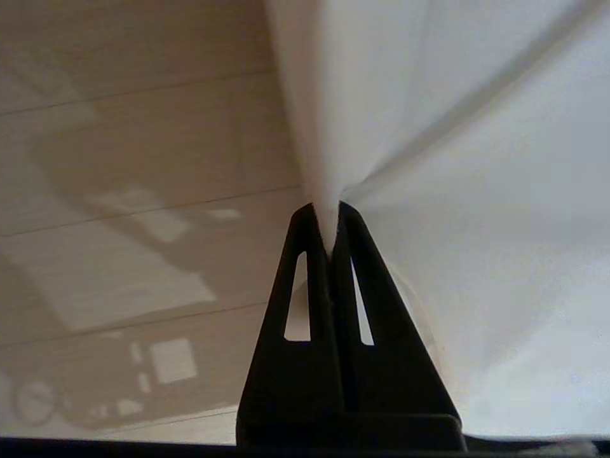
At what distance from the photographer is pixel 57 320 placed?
716 mm

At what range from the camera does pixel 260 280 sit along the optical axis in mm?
727

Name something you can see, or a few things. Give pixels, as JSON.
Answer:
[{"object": "duvet", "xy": [515, 223]}]

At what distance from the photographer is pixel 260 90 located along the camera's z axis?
65.2 centimetres

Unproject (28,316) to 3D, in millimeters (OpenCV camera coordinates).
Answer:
(-491, 155, 708)

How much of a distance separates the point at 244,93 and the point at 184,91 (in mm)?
94

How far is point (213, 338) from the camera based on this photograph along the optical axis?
0.752m

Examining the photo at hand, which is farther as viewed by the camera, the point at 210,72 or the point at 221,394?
the point at 221,394

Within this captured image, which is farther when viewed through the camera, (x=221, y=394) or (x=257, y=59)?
(x=221, y=394)

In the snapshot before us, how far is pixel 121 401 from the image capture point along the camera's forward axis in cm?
75.8

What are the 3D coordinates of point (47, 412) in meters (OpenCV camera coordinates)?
(-0.490, 0.348, 0.754)

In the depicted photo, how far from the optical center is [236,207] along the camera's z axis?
70.1 centimetres

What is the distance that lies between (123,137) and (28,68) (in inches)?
6.55

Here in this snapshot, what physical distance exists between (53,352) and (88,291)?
0.453ft

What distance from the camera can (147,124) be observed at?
650mm

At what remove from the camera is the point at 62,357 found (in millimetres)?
733

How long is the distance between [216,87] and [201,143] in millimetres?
91
